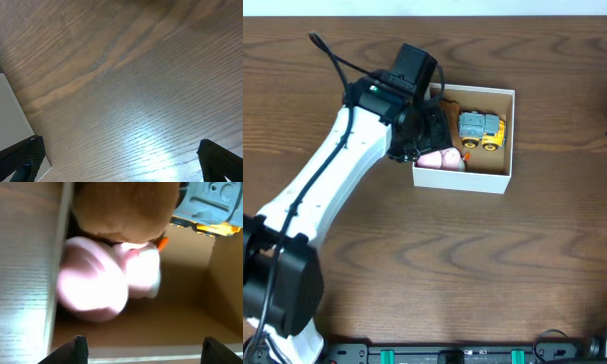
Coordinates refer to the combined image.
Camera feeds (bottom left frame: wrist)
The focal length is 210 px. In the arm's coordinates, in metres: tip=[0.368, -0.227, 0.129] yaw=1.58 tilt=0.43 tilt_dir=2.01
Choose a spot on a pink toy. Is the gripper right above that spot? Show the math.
Pink toy: pixel (104, 279)
Spot straight below the gripper: (105, 298)
Offset right in the image: about 0.000 m
Offset up in the image: about 0.013 m
Image right, in the arm's axes = (cos(yaw), sin(yaw)) = (cos(1.58), sin(1.58)) = (-0.009, 1.000)
Image up, in the arm's axes = (-sin(yaw), cos(yaw)) = (-1.000, -0.009)
Move = offset right * image right + offset up * image up = 0.000 * (-0.009, 1.000) + 0.013 * (-1.000, -0.009) = (-0.013, 0.000) m
New position = tip + move = (0.368, -0.227) + (-0.013, 0.000) = (0.355, -0.227) m
Distance to move = sqrt((-0.013)^2 + 0.000^2) = 0.013 m
Lined up (within 0.02 m)? 0.013 < 0.02, so yes
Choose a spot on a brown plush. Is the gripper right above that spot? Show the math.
Brown plush: pixel (125, 195)
Spot straight below the gripper: (105, 298)
Offset right in the image: about 0.014 m
Offset up in the image: about 0.068 m
Image right, in the arm's axes = (cos(yaw), sin(yaw)) = (cos(1.58), sin(1.58)) = (-0.009, 1.000)
Image up, in the arm's axes = (-sin(yaw), cos(yaw)) = (-1.000, -0.009)
Move = offset right * image right + offset up * image up = 0.014 * (-0.009, 1.000) + 0.068 * (-1.000, -0.009) = (-0.068, 0.013) m
New position = tip + move = (0.368, -0.227) + (-0.068, 0.013) = (0.300, -0.214) m
Distance to move = sqrt((-0.068)^2 + 0.013^2) = 0.069 m
Lined up (within 0.02 m)? 0.069 >= 0.02, so no
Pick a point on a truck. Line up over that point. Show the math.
Truck: pixel (216, 199)
Spot straight below the gripper: (105, 298)
Offset right in the image: about 0.093 m
Offset up in the image: about 0.070 m
Image right, in the arm's axes = (cos(yaw), sin(yaw)) = (cos(1.58), sin(1.58)) = (-0.009, 1.000)
Image up, in the arm's axes = (-sin(yaw), cos(yaw)) = (-1.000, -0.009)
Move = offset right * image right + offset up * image up = 0.093 * (-0.009, 1.000) + 0.070 * (-1.000, -0.009) = (-0.071, 0.092) m
New position = tip + move = (0.368, -0.227) + (-0.071, 0.092) = (0.297, -0.135) m
Distance to move = sqrt((-0.071)^2 + 0.092^2) = 0.116 m
Lined up before the move (within 0.02 m)? 0.116 >= 0.02, so no
